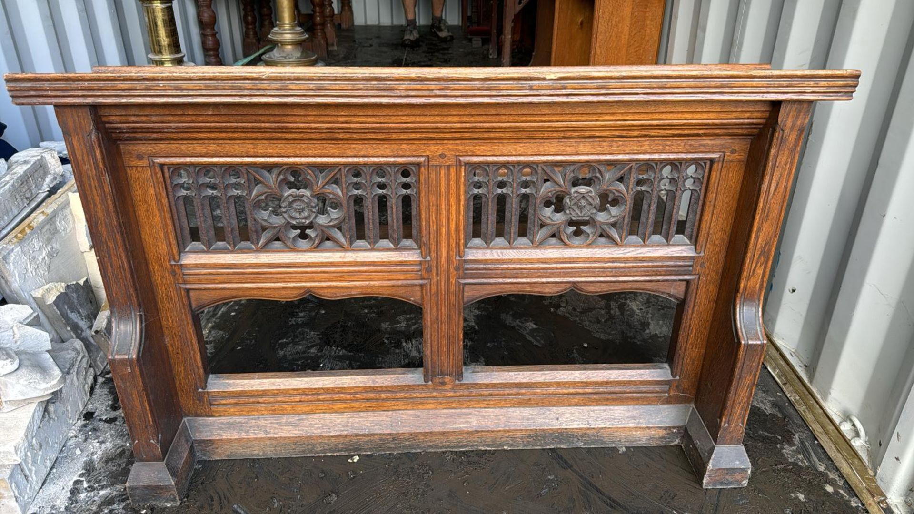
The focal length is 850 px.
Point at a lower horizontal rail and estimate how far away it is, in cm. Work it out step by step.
Pixel: (438, 430)
Edges: (193, 437), (686, 419)
Span in pixels = √((686 − 193)² + (437 − 419)²) = 493 px
Real span ≈ 97.0 cm
Depth = focal length × real span ÷ span in pixels = 850 × 97.0 ÷ 493 = 167.2 cm
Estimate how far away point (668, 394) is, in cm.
166.9
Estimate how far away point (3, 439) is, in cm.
150.7
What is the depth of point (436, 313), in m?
1.56
